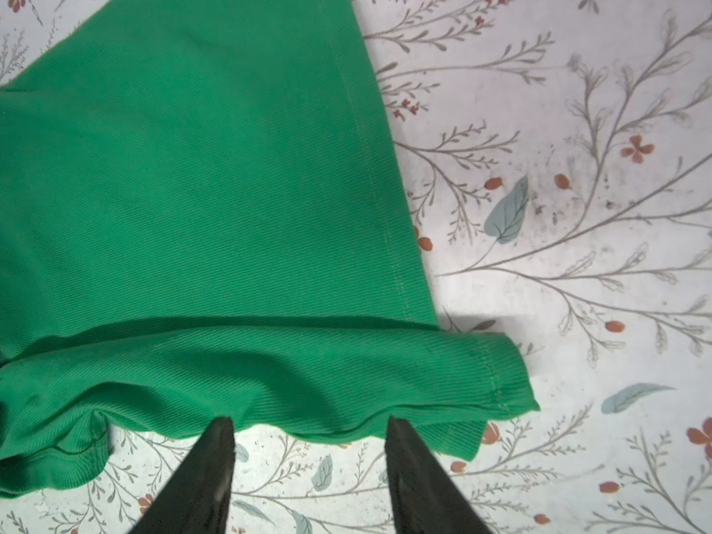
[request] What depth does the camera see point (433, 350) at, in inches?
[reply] 7.0 inches
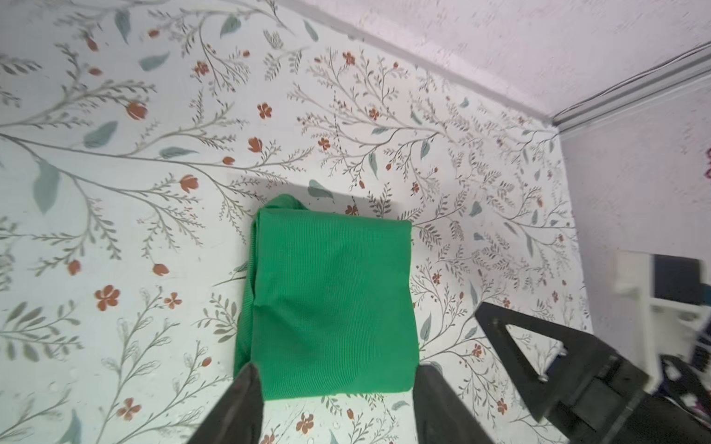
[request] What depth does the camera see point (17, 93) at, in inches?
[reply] 8.9 inches
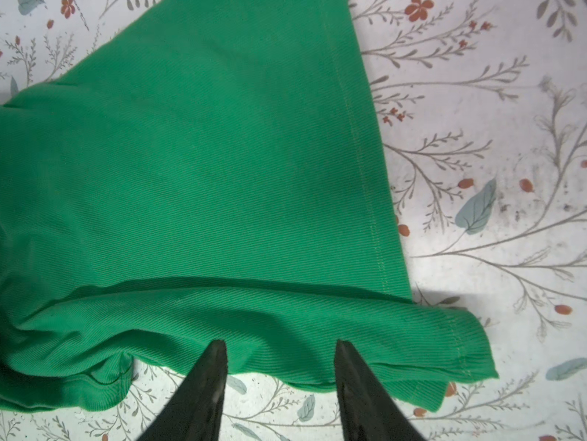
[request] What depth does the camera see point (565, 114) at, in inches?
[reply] 5.7 inches
